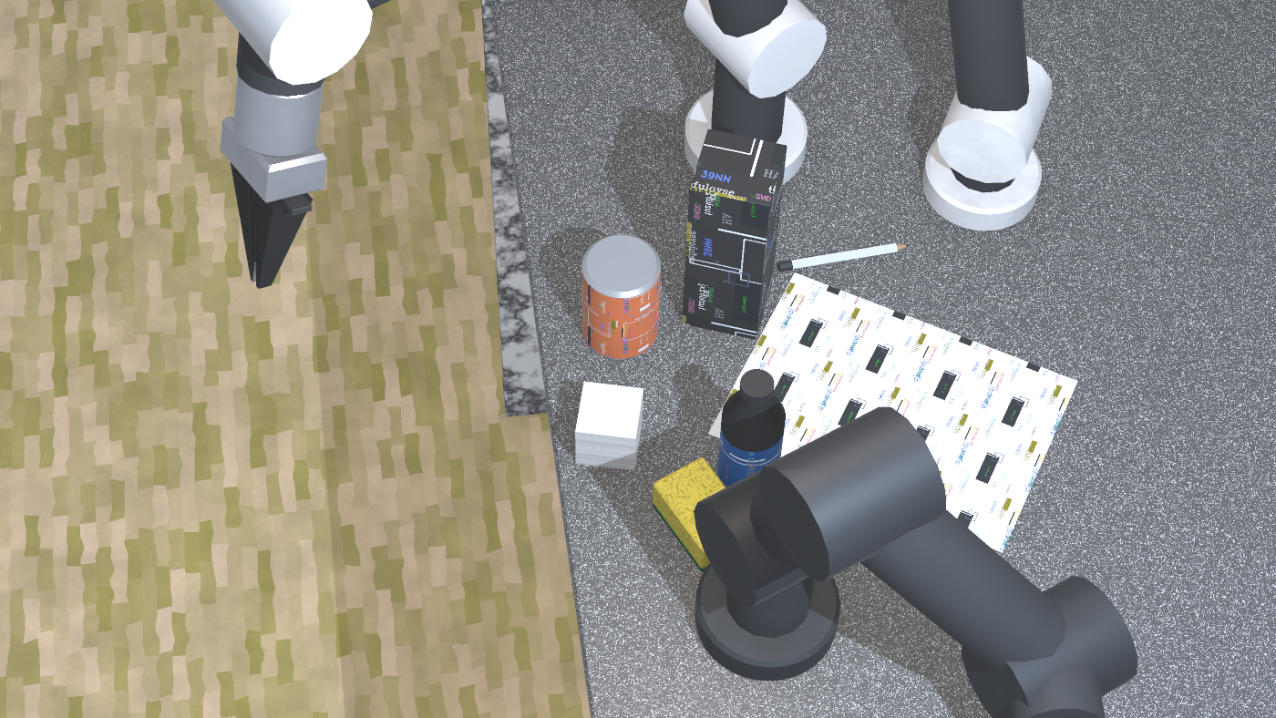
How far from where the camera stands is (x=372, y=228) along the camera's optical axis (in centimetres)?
337.7

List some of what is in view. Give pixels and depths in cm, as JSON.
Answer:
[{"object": "block", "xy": [609, 425], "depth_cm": 214.8}]

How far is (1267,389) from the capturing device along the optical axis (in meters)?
2.250

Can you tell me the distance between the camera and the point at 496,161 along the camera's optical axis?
2738 mm

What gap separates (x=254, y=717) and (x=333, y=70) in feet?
4.181

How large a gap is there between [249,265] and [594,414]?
34.5 centimetres

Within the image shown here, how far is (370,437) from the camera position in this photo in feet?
10.424

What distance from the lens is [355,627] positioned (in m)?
3.016

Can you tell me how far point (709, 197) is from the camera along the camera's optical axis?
2107 millimetres

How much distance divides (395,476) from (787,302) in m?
0.993

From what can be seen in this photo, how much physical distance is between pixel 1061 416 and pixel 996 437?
6.8cm

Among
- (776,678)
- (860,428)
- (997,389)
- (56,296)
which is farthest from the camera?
(56,296)

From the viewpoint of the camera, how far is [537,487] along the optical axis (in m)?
3.138

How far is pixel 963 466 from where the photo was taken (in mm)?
2195

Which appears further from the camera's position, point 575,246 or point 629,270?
point 575,246

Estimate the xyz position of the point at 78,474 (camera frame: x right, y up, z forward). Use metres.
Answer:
(-0.752, -0.155, 3.138)

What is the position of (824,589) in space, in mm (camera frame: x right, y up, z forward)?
(166, -205, 2080)

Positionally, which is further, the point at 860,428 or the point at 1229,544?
the point at 1229,544
